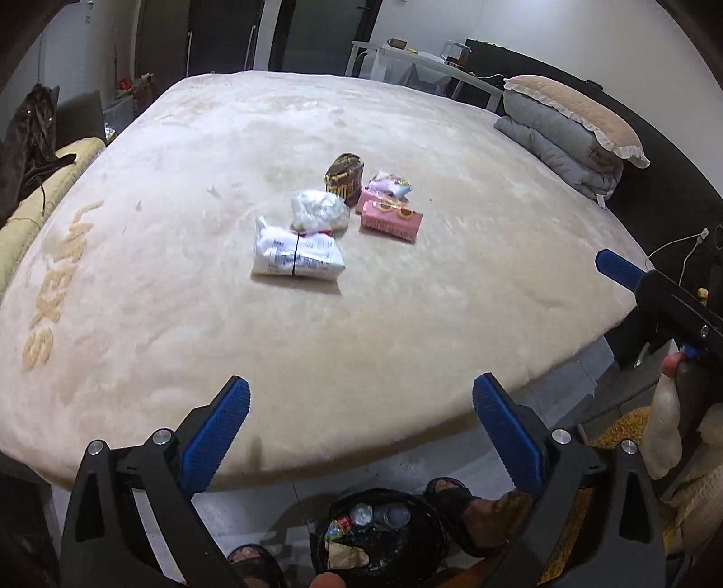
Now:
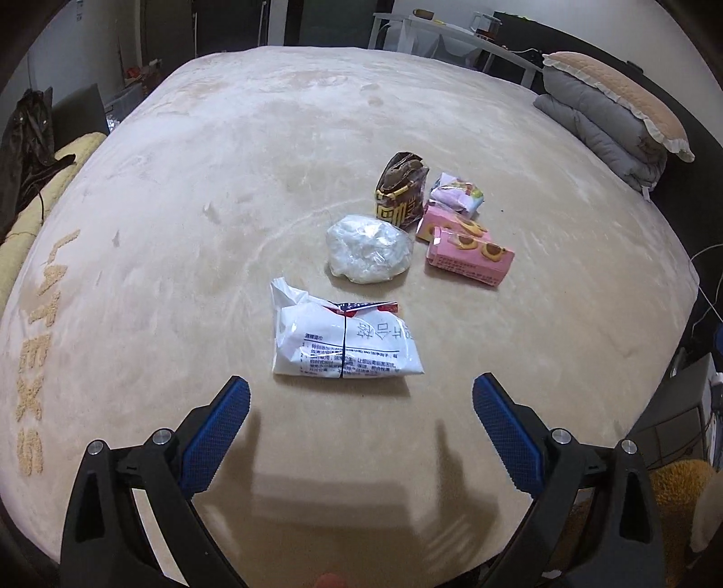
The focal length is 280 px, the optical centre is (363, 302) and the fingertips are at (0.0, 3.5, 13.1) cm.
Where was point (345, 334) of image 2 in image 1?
[298, 243]
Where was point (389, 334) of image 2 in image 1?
[324, 245]
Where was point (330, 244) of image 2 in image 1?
[294, 207]
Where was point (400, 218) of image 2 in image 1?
[342, 196]
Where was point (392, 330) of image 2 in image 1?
[326, 243]
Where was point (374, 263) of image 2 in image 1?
[321, 217]
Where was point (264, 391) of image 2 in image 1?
[244, 286]
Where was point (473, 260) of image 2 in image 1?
[391, 219]
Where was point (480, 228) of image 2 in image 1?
[401, 204]
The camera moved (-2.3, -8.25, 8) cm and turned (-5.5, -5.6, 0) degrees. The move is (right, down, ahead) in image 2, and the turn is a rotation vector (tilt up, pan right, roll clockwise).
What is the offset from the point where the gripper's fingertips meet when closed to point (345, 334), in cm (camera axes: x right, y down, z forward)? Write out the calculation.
Match in image 1: (298, 243)
Lens distortion: small
With the camera's turn undone = (298, 243) rotated by (5.5, 5.6, 0) degrees = (325, 216)
Disparity in y = 216 - 334 = -118 px
Pixels from centre = 216 - 302 = -86 px
Depth = (focal length × move down - pixels from centre × move ahead) / disparity = (280 × (-8.25) - (-86) × 8) / (-118) = (-2310 - (-688)) / (-118) = -1622 / (-118) = 13.7 cm
Right of the camera = (x - centre x) × depth / focal length = (345 - 363) × 13.7 / 280 = -0.9 cm
Down from the camera = (y - centre y) × depth / focal length = (334 - 302) × 13.7 / 280 = 1.6 cm
From the fingertips = (right, down, depth) - fingertips = (-0.9, 1.6, 13.7) - (0.0, 3.5, 13.1) = (-0.9, -1.9, 0.6) cm
Between the fingers? maybe
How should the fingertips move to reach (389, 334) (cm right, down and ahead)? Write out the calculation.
Match in image 1: (324, 245)
Lens distortion: small
With the camera's turn undone = (324, 245) rotated by (5.5, 5.6, 0) degrees = (351, 217)
Disparity in y = 217 - 334 = -117 px
Pixels from centre = 217 - 302 = -85 px
Depth = (focal length × move down - pixels from centre × move ahead) / disparity = (280 × (-8.25) - (-85) × 8) / (-117) = (-2310 - (-680)) / (-117) = -1630 / (-117) = 13.9 cm
Right of the camera = (x - centre x) × depth / focal length = (389 - 363) × 13.9 / 280 = 1.3 cm
Down from the camera = (y - centre y) × depth / focal length = (334 - 302) × 13.9 / 280 = 1.6 cm
From the fingertips = (right, down, depth) - fingertips = (1.3, 1.6, 13.9) - (0.0, 3.5, 13.1) = (1.3, -1.9, 0.8) cm
Between the fingers? maybe
